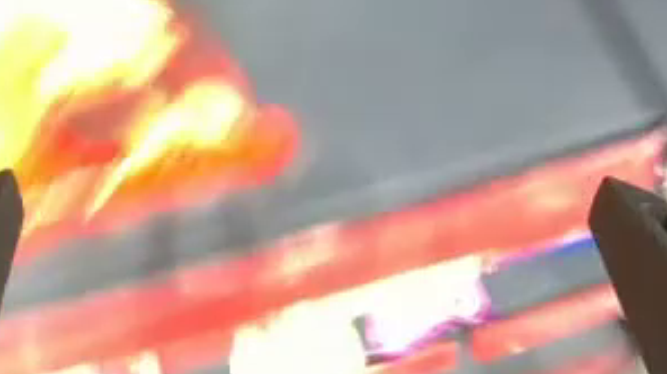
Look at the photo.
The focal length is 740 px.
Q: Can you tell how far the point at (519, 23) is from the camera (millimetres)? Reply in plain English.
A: The camera is separated from the point at (519, 23) by 336 millimeters.
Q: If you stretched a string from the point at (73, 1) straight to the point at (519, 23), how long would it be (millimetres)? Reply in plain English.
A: The vector from the point at (73, 1) to the point at (519, 23) has a length of 189 millimeters.
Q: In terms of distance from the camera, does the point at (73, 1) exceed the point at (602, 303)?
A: No.
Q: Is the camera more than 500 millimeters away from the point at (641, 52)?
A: No.
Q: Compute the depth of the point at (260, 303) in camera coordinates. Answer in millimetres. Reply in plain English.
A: From where the picture was taken, the point at (260, 303) is about 291 millimeters away.
